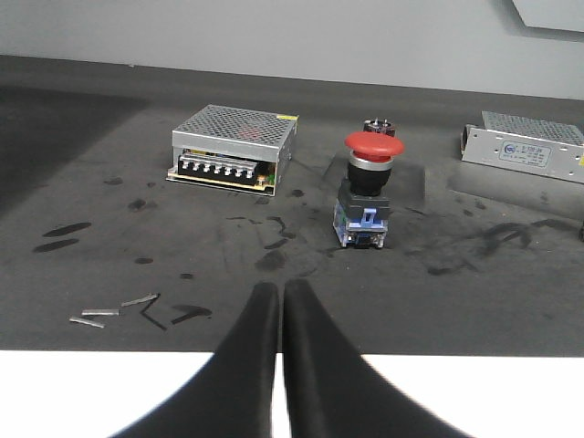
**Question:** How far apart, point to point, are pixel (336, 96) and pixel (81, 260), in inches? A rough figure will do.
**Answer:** That's roughly 23 in.

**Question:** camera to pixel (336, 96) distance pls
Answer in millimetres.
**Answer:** 768 mm or so.

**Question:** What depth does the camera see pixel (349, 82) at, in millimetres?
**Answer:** The depth is 891 mm.

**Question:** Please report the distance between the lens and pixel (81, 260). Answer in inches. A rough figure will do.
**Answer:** Close to 11 in.

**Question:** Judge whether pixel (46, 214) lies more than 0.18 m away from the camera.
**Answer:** yes

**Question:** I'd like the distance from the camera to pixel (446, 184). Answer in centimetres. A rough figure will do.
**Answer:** Around 45 cm.

